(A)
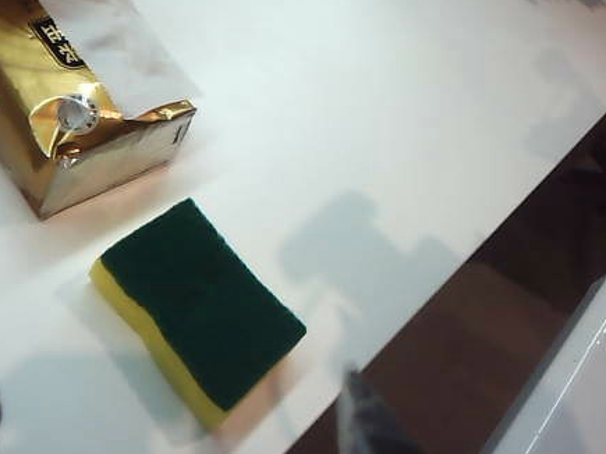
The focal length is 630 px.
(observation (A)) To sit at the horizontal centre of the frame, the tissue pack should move right.
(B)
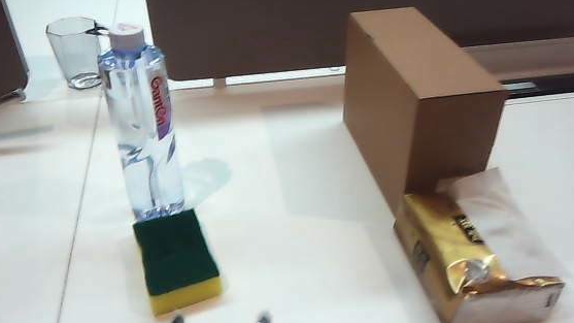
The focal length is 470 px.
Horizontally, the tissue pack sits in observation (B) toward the right.
